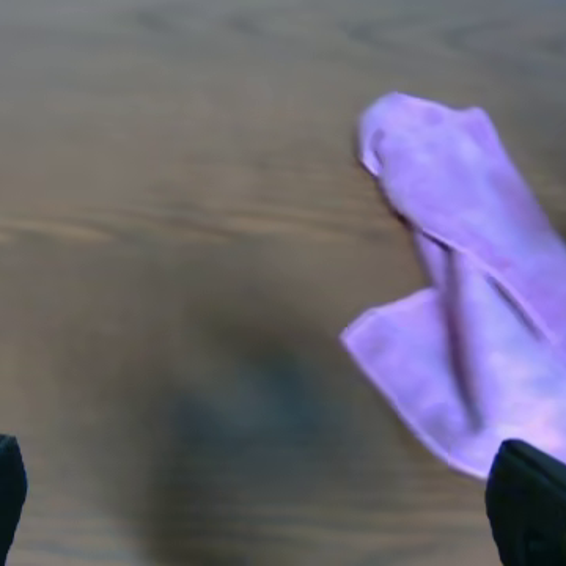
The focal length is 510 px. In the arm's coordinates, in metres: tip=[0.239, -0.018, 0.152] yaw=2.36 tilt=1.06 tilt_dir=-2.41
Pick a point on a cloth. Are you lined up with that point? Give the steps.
Cloth: pixel (521, 352)
Going straight down, the gripper lands at: (209, 561)
Offset right in the picture ≈ 0.159 m
Offset up in the picture ≈ 0.099 m
Picture right, in the arm's axes = (cos(yaw), sin(yaw)) = (cos(2.36), sin(2.36)) = (-0.710, 0.704)
Picture up, in the arm's axes = (-sin(yaw), cos(yaw)) = (-0.704, -0.710)
Move = offset right × picture right + offset up × picture up = 0.159 × (-0.710, 0.704) + 0.099 × (-0.704, -0.710) = (-0.183, 0.042) m
Goal = tip + move = (0.239, -0.018) + (-0.183, 0.042) = (0.056, 0.024) m
Distance to move = √((-0.183)² + 0.042²) = 0.188 m
Lined up (within 0.02 m)? 0.188 ≥ 0.02, so no
